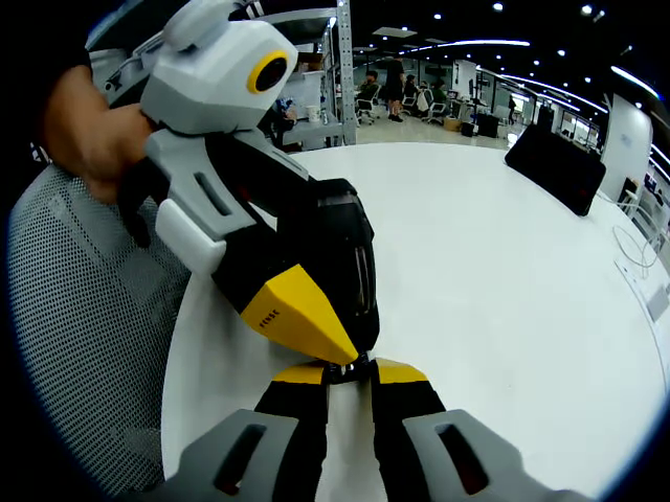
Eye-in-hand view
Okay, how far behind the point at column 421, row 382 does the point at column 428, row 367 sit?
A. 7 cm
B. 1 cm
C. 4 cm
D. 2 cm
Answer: C
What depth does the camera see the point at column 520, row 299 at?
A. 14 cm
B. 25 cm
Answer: A
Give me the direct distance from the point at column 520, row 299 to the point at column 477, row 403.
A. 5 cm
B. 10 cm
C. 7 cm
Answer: B
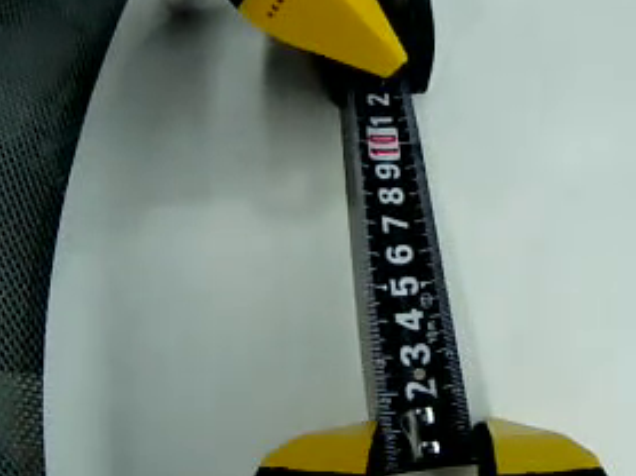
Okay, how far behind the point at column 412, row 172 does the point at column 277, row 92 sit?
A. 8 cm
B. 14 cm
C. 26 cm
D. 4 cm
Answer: D
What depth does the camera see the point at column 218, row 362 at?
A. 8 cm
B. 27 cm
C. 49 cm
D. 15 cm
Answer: D
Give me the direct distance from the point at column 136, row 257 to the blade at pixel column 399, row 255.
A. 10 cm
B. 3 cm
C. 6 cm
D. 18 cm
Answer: A
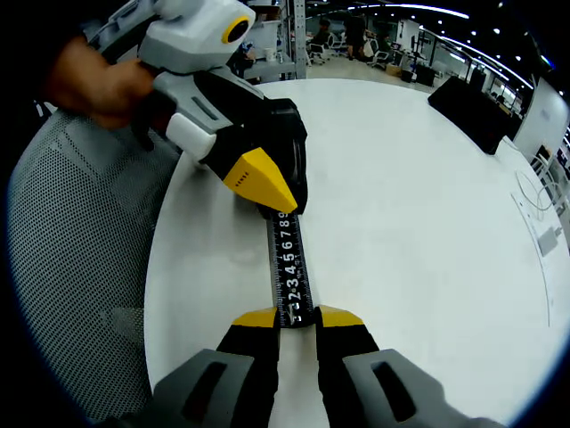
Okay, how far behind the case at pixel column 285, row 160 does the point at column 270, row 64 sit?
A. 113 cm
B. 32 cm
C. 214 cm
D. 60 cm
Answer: D
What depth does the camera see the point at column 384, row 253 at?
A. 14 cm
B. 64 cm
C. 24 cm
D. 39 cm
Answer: A
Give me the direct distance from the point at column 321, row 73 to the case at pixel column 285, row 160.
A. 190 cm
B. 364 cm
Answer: B
